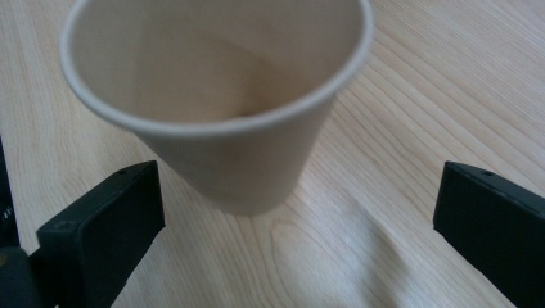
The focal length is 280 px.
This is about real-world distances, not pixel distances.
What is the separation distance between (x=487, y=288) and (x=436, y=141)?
68 mm

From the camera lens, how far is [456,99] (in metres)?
0.16

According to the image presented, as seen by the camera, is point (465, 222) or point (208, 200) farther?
point (208, 200)

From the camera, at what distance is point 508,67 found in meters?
0.17

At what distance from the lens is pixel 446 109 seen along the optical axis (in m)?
0.15

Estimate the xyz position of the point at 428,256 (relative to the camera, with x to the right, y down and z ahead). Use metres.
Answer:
(0.065, 0.043, 0.115)

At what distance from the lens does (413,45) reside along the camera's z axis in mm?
179

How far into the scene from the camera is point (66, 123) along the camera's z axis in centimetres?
15.5

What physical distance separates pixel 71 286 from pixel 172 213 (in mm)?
72

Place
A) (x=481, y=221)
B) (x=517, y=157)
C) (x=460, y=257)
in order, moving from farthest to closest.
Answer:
(x=517, y=157) → (x=460, y=257) → (x=481, y=221)

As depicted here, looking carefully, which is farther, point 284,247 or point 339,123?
point 339,123

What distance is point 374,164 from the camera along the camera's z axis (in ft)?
0.45

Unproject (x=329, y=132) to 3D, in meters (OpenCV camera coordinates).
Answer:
(0.030, -0.011, 0.147)

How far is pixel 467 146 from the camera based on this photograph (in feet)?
0.46

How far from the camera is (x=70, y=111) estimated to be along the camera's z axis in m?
0.16

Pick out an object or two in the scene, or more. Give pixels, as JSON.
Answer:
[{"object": "cup", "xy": [237, 122]}]

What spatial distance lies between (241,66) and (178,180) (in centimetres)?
6.2

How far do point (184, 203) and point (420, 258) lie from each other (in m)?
0.10
